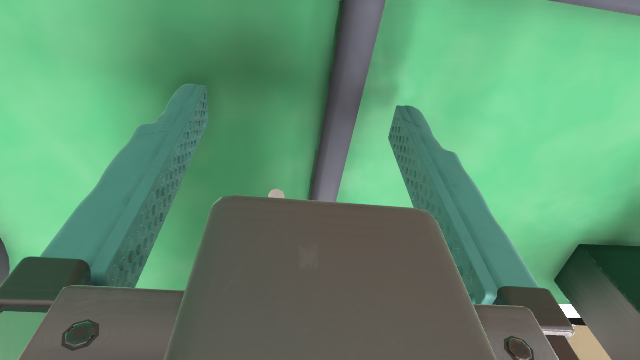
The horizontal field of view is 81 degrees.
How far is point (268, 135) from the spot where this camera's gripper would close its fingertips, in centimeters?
4.2

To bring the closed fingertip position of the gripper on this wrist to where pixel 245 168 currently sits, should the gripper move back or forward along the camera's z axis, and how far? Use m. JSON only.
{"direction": "forward", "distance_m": 0.047}

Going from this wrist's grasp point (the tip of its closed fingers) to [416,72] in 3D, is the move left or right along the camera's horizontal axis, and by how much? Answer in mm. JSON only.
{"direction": "right", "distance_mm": 56}

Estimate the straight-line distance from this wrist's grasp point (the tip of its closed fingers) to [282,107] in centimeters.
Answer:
3.1

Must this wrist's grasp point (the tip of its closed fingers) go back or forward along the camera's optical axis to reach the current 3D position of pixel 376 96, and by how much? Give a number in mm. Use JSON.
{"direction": "forward", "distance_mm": 28}

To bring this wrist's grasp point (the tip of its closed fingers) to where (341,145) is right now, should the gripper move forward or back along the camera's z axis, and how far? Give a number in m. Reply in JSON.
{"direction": "forward", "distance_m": 0.023}

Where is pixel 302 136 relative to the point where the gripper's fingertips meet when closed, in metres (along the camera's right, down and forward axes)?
(-0.002, 0.006, 0.038)

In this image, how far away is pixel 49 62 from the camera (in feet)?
0.566

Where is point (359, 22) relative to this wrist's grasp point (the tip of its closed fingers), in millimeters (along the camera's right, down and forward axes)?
(24, -36, -10)

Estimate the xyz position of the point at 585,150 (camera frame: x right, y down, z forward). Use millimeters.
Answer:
(157, -17, 223)

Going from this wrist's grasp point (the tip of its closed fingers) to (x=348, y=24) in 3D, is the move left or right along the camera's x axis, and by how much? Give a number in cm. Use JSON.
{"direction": "right", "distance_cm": 2.0}

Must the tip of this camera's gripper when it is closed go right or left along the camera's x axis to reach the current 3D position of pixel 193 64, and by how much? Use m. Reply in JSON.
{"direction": "left", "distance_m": 0.052}

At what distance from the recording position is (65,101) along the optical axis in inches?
7.22

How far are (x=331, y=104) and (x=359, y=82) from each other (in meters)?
0.017

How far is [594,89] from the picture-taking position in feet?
0.659

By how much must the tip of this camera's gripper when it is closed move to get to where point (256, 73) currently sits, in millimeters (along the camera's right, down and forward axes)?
(-23, -22, 17)

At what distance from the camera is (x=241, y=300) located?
3.7 centimetres

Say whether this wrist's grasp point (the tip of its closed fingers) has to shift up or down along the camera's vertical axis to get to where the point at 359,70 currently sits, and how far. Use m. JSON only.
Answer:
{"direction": "up", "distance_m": 0.019}

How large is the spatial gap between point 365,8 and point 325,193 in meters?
0.094
